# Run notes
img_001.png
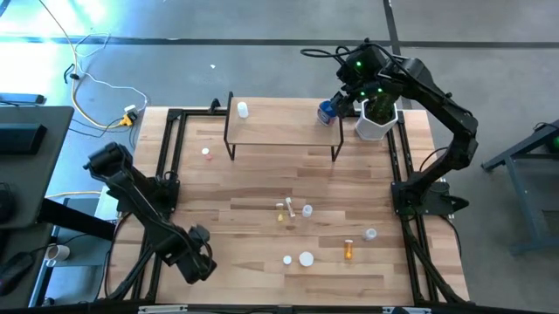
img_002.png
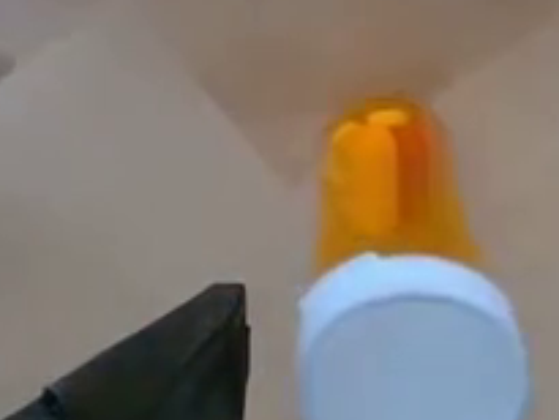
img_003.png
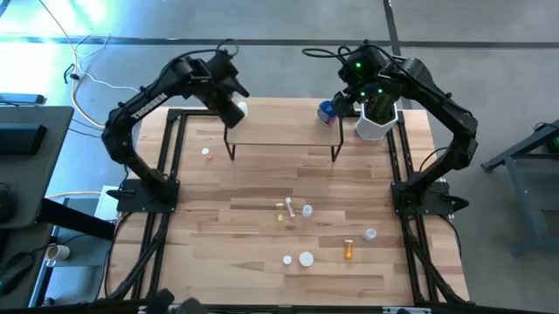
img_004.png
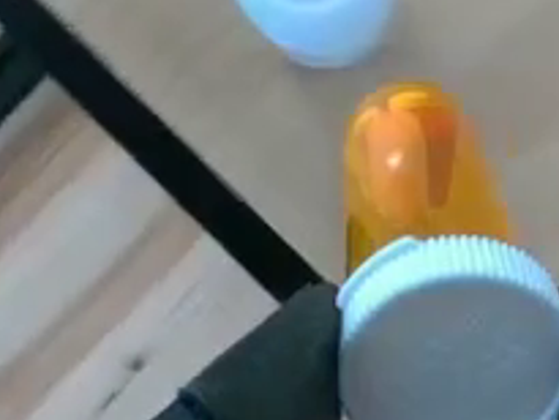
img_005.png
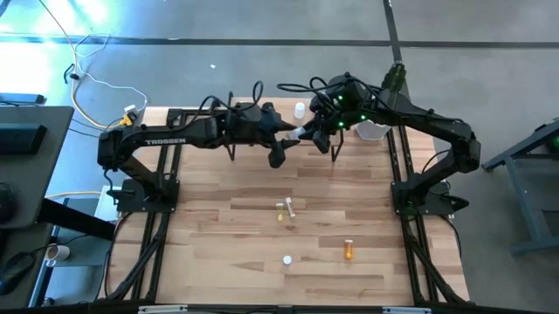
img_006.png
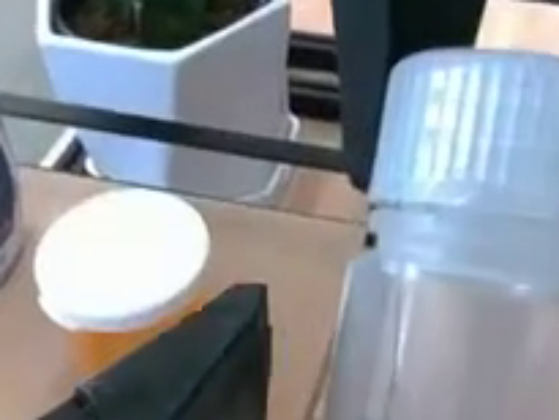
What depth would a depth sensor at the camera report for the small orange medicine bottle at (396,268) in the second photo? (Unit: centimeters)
10.4 cm
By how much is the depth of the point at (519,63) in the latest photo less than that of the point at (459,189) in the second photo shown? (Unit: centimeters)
7.3 cm
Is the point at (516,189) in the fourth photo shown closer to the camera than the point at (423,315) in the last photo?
no
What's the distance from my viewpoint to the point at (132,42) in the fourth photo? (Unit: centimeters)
23.1 cm
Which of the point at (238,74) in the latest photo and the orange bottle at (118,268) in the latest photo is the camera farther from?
the point at (238,74) in the latest photo
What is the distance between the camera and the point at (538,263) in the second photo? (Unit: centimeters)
17.1 cm
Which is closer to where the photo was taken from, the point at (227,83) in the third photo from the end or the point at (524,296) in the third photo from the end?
the point at (524,296) in the third photo from the end
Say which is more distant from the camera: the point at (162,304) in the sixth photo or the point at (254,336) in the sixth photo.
the point at (162,304) in the sixth photo
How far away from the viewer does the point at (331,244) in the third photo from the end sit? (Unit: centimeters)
22.7 cm
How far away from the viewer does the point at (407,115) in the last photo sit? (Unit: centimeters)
9.8 cm
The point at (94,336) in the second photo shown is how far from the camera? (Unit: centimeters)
18.5 cm
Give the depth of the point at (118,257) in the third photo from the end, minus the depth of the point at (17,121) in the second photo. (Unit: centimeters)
22.5 cm
